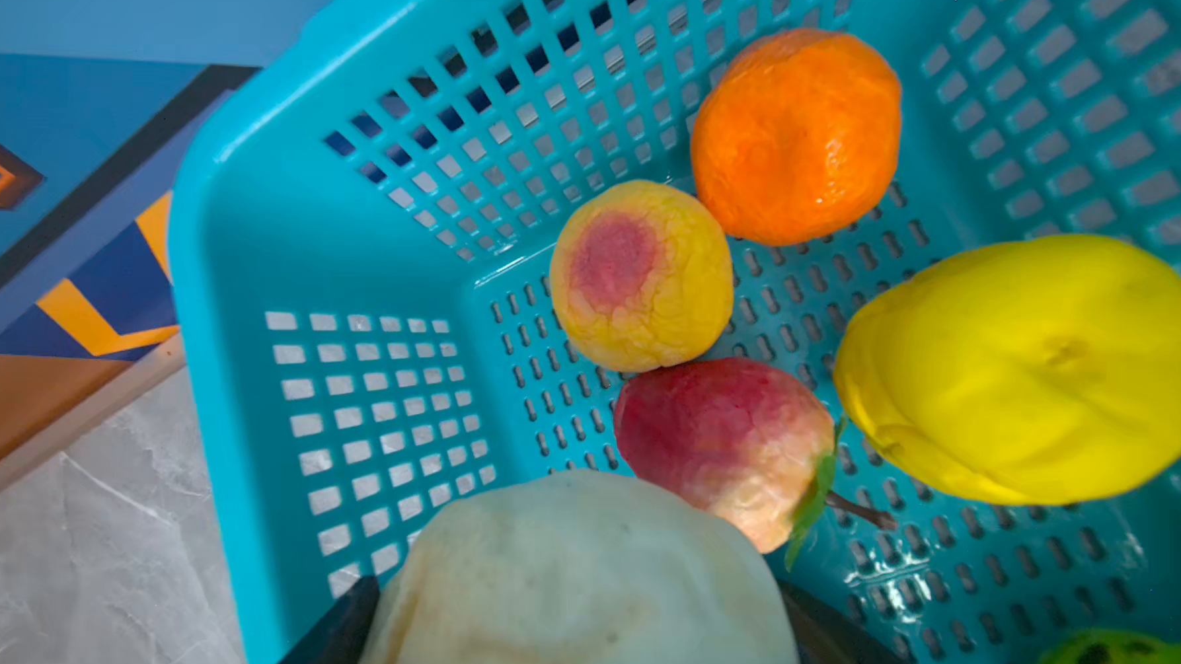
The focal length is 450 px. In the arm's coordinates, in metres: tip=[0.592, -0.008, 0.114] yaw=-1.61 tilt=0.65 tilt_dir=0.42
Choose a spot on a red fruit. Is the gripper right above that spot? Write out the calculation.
Red fruit: pixel (724, 431)
Where the gripper would land: (631, 496)
Gap right in the picture: about 0.036 m
Gap up in the picture: about 0.030 m
Picture right, in the arm's axes = (cos(yaw), sin(yaw)) = (cos(-1.61), sin(-1.61)) = (-0.039, -0.999)
Picture up, in the arm's axes = (-sin(yaw), cos(yaw)) = (0.999, -0.039)
Move = gap right * picture right + gap up * picture up = 0.036 * (-0.039, -0.999) + 0.030 * (0.999, -0.039) = (0.029, -0.037) m
Goal = tip + move = (0.592, -0.008) + (0.029, -0.037) = (0.621, -0.045) m
Distance to move = sqrt(0.029^2 + (-0.037)^2) = 0.047 m
Lined up (within 0.02 m)? 0.047 >= 0.02, so no
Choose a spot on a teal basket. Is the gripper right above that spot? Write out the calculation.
Teal basket: pixel (385, 181)
Where the gripper would land: (631, 496)
Gap right in the picture: about -0.070 m
Gap up in the picture: about 0.108 m
Picture right, in the arm's axes = (cos(yaw), sin(yaw)) = (cos(-1.61), sin(-1.61)) = (-0.039, -0.999)
Picture up, in the arm's axes = (-sin(yaw), cos(yaw)) = (0.999, -0.039)
Move = gap right * picture right + gap up * picture up = -0.070 * (-0.039, -0.999) + 0.108 * (0.999, -0.039) = (0.111, 0.066) m
Goal = tip + move = (0.592, -0.008) + (0.111, 0.066) = (0.703, 0.058) m
Distance to move = sqrt(0.111^2 + 0.066^2) = 0.129 m
Lined up (within 0.02 m)? 0.129 >= 0.02, so no
